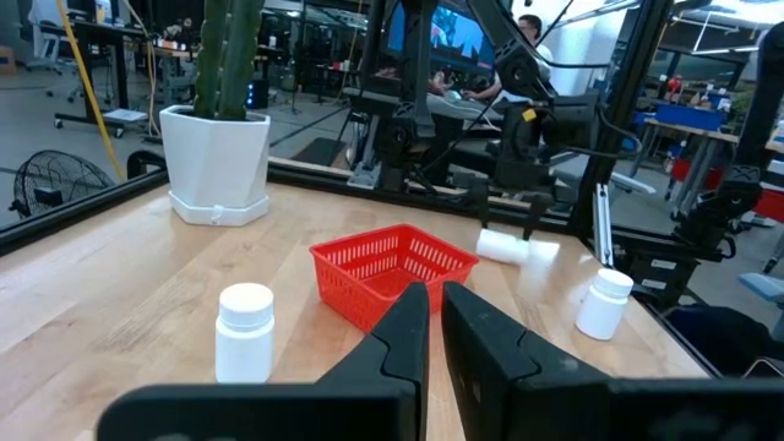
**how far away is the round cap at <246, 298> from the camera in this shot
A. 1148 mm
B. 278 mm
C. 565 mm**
B.

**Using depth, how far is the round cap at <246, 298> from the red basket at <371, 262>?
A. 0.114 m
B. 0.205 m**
B.

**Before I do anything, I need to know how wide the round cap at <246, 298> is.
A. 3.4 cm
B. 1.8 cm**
A.

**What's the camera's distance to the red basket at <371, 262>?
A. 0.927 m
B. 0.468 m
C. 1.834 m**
B.

